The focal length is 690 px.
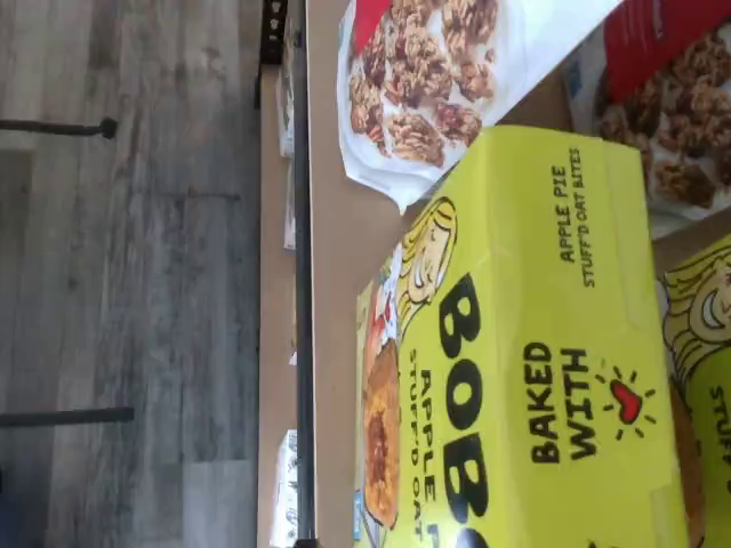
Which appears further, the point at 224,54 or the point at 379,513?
the point at 224,54

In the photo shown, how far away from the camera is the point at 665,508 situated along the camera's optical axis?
15.9cm

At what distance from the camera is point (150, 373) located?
100.6 cm

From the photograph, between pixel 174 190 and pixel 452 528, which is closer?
pixel 452 528

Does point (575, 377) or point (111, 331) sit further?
point (111, 331)

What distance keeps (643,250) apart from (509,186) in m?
0.039

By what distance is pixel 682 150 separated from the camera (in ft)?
1.030

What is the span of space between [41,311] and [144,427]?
0.754 feet

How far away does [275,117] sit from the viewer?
111.4 cm

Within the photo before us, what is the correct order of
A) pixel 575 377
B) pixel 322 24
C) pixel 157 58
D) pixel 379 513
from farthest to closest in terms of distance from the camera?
pixel 157 58, pixel 322 24, pixel 379 513, pixel 575 377

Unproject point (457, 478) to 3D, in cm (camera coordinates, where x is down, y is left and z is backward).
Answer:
(5.0, -2.1, -17.8)

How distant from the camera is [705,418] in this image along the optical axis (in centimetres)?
24.3

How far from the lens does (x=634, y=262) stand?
0.182 meters

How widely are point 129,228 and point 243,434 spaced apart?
0.368 meters

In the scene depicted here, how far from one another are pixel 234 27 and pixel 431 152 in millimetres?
1076

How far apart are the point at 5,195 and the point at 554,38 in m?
1.048

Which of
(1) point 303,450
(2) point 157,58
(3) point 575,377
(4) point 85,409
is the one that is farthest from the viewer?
(2) point 157,58

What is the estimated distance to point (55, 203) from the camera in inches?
42.13

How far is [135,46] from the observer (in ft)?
3.942

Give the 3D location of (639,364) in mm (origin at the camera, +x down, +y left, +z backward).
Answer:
(19, -65, -171)

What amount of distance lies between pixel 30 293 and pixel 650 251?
3.314 ft

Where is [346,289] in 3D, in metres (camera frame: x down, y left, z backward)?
(0.001, 0.014, -0.329)

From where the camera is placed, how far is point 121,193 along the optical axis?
1.098 metres
